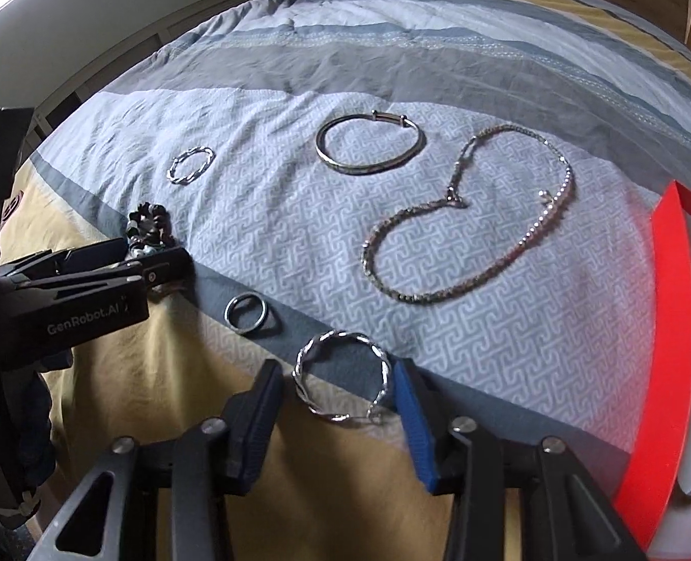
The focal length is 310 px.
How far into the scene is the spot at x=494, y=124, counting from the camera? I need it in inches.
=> 7.2 inches or so.
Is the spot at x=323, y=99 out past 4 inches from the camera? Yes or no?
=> yes
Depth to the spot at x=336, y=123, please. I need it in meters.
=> 0.205 meters.
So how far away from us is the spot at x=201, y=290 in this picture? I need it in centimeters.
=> Roughly 14.9 centimeters.
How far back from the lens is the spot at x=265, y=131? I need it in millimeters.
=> The camera is 214 millimeters from the spot at x=265, y=131.
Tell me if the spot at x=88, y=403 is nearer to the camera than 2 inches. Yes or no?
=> no
